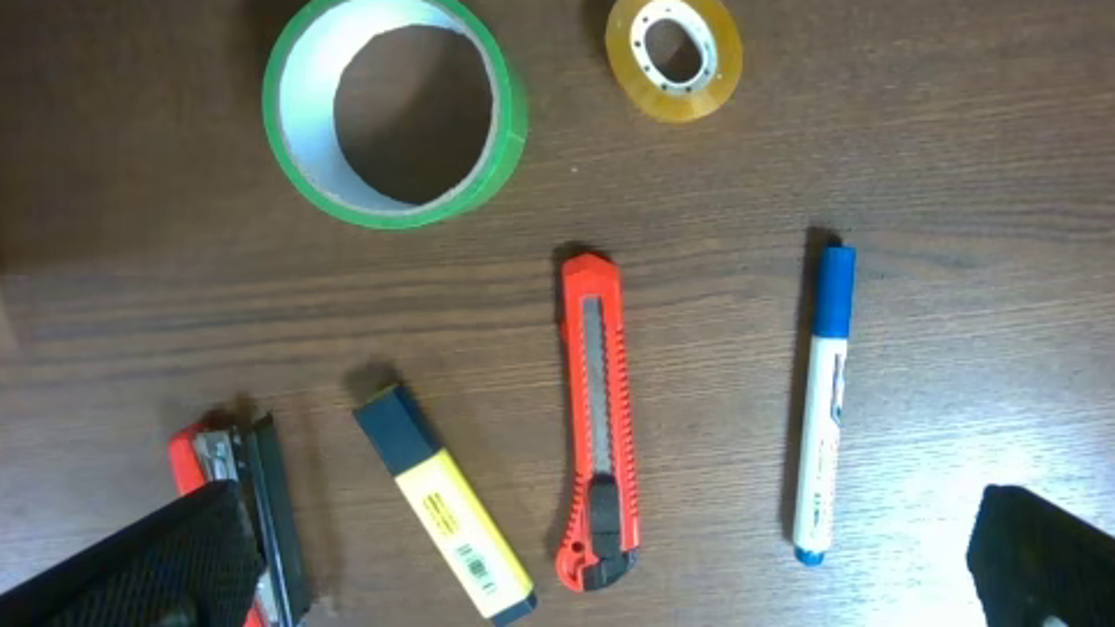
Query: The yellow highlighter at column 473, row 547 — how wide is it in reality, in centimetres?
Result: Just about 2.5 cm.
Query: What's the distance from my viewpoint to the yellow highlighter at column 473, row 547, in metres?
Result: 0.321 m from the camera.
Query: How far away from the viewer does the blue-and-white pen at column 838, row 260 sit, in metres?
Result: That's 0.311 m.
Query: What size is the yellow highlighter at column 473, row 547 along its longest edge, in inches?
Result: 4.5 in end to end.
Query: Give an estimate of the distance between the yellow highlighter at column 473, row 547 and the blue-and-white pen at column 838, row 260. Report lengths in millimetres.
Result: They're about 197 mm apart.
